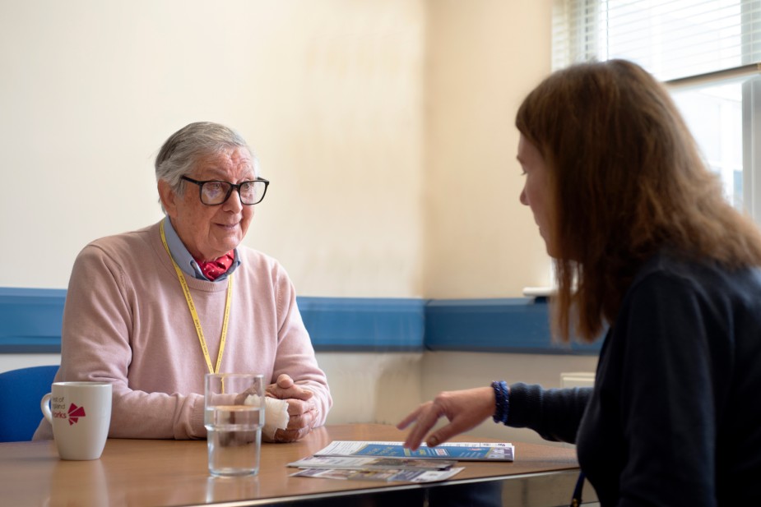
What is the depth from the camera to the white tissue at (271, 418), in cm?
167.5
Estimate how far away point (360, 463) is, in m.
1.377
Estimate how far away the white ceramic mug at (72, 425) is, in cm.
145.8
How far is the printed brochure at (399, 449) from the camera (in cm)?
151.9
